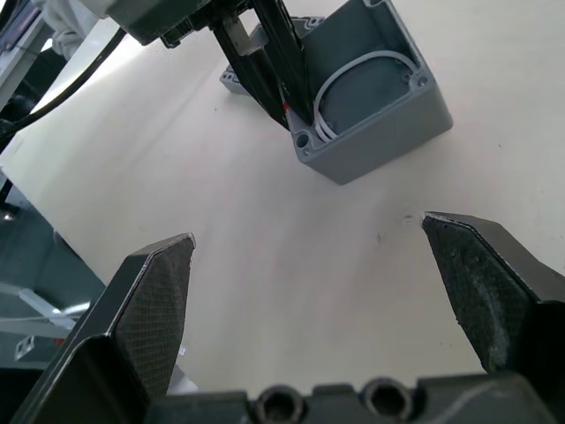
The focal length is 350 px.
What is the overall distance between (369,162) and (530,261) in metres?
0.137

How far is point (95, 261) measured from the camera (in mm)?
332

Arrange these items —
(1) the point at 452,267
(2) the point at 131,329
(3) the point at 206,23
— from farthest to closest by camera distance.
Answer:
1. (3) the point at 206,23
2. (1) the point at 452,267
3. (2) the point at 131,329

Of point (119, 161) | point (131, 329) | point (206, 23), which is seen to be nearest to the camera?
point (131, 329)

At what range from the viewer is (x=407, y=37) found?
0.165 meters

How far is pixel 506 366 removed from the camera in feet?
0.216

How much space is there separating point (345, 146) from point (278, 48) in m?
0.059

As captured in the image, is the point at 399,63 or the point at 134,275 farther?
the point at 399,63

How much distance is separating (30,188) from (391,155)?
50.6cm

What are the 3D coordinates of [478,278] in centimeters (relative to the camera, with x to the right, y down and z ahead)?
(4.3, 1.5, 7.5)

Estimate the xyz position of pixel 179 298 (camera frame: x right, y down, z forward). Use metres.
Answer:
(-0.028, 0.023, 0.090)

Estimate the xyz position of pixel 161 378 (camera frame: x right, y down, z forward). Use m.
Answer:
(-0.027, 0.036, 0.072)

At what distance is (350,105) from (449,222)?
0.120 meters

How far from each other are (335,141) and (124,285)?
0.129 metres

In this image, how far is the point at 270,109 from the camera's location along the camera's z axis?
199 mm

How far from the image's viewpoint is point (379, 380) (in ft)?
0.180

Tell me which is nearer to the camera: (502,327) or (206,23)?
(502,327)

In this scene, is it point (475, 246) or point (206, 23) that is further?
point (206, 23)

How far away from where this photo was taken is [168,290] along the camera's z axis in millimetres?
83

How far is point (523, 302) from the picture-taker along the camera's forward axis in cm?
6.1

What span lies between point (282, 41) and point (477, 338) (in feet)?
0.479

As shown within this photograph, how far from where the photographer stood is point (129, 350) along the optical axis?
0.062m

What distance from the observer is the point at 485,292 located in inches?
2.84
